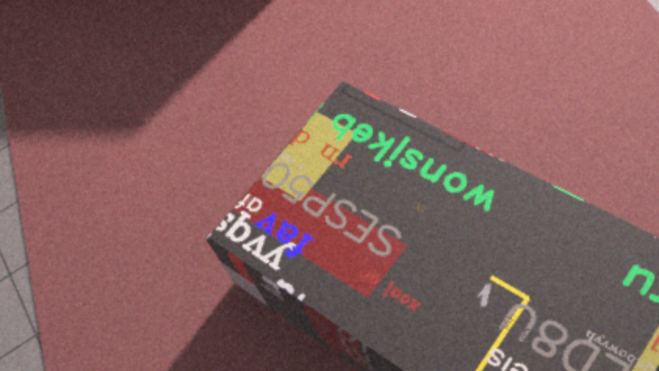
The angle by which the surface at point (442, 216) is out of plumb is 90 degrees.
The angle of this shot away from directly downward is 32 degrees.
